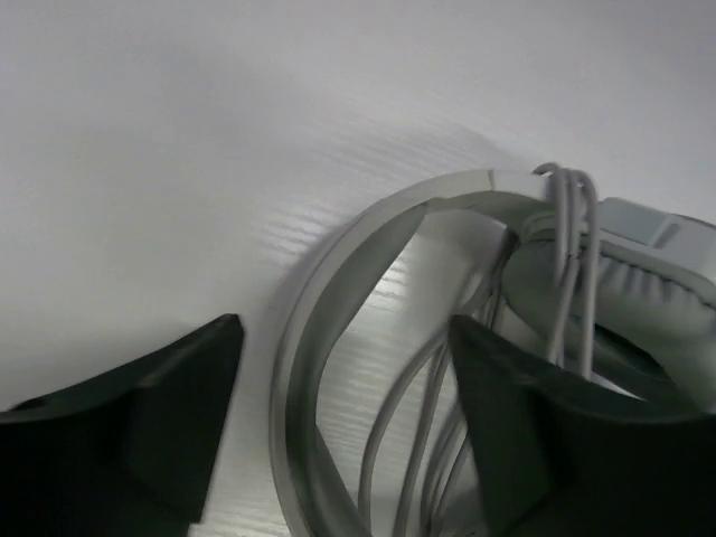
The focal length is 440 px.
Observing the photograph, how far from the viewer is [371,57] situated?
8.20 inches

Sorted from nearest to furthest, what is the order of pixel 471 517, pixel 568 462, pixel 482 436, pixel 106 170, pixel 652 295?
pixel 568 462
pixel 482 436
pixel 652 295
pixel 106 170
pixel 471 517

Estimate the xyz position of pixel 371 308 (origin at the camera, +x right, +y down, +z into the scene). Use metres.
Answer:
(0.005, 0.015, 0.197)

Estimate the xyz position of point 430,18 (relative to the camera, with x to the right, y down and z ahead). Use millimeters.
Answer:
(35, -130, 221)

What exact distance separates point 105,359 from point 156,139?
0.289 ft

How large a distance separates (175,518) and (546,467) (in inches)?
3.20

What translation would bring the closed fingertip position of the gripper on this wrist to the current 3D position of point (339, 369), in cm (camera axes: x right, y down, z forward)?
(-0.4, 2.5, 4.1)

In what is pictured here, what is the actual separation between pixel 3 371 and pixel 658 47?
0.378 metres

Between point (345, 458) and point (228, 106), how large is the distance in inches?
6.22

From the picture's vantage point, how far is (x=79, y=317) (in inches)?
6.35

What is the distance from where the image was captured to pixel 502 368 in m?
0.096

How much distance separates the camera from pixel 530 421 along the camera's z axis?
80mm

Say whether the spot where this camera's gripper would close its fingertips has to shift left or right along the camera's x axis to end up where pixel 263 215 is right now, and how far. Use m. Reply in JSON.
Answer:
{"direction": "left", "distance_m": 0.036}

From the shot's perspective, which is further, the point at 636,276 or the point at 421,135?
the point at 421,135

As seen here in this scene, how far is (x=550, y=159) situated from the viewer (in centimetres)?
23.7

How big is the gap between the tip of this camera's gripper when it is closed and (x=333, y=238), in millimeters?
56

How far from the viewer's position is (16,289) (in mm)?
156

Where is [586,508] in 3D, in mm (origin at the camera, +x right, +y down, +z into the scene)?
(34, 35, 65)

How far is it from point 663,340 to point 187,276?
173 mm

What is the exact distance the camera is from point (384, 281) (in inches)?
7.86

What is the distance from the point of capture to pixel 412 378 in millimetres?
200

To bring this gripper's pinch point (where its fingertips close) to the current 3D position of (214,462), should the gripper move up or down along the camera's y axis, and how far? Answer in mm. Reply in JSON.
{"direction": "down", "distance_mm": 38}

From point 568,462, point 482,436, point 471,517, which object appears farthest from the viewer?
point 471,517

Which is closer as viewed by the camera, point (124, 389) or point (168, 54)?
point (124, 389)

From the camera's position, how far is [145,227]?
0.171 meters

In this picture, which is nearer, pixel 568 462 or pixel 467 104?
pixel 568 462

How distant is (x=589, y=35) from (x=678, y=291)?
189 mm
